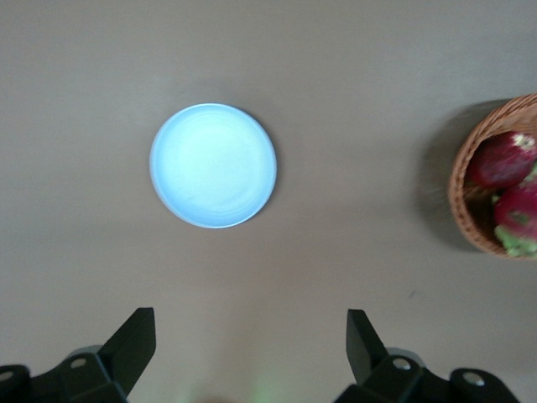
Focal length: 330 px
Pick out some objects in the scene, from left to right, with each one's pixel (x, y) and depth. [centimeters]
light blue plate: [213, 165]; 53.5 cm
brown wicker basket: [471, 206]; 52.1 cm

